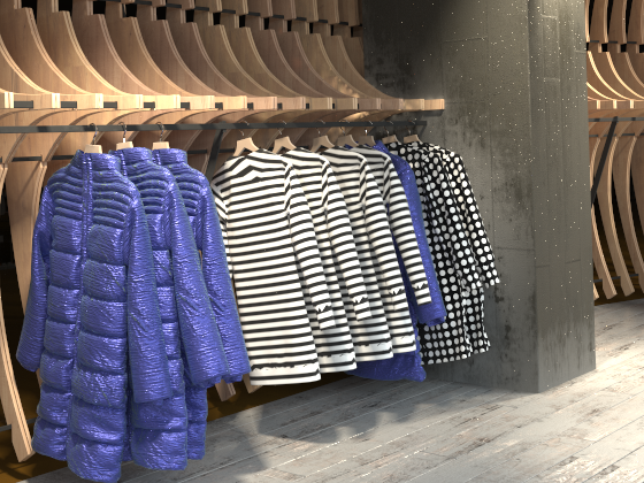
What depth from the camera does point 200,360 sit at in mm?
3902

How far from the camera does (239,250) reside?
4.66 meters

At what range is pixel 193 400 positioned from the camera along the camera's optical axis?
4167mm

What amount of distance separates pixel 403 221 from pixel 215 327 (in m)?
1.27

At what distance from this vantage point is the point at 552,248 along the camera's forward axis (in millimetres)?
5354

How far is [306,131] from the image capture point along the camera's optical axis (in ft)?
18.6

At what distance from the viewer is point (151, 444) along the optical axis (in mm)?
3979

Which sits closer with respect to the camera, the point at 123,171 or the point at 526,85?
the point at 123,171

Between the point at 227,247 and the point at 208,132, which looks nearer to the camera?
the point at 227,247

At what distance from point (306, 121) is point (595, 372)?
2134 millimetres

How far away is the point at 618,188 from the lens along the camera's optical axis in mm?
7982

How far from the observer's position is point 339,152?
486 cm

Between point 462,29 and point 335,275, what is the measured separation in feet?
5.40

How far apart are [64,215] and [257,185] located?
846 mm

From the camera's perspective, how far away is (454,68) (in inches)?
214

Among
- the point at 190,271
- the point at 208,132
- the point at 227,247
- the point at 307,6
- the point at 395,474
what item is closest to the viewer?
the point at 190,271

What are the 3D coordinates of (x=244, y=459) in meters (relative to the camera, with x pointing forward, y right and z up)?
(4.51, -0.32, -0.92)

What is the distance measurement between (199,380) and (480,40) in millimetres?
2469

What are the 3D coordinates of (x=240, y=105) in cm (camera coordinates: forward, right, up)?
(442, -35, 59)

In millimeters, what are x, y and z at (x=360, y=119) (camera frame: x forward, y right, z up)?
(5646, 213, 680)

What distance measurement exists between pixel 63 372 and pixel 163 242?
0.67 meters

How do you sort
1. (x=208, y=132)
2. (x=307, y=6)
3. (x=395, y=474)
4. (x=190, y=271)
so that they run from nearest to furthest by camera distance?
(x=190, y=271) → (x=395, y=474) → (x=208, y=132) → (x=307, y=6)

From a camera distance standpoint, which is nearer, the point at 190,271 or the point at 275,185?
the point at 190,271
